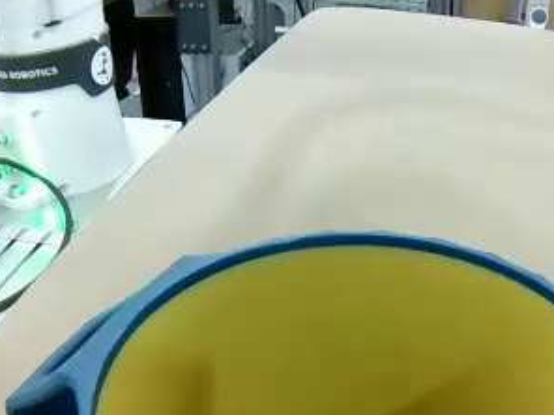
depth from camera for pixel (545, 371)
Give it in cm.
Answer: 10.5 cm.
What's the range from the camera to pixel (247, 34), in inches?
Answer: 90.2 in.
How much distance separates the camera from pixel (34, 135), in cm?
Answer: 60.2 cm.
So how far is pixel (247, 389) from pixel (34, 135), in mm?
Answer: 539 mm.
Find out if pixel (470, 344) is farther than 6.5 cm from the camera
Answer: Yes.
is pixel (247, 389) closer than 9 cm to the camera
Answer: No.
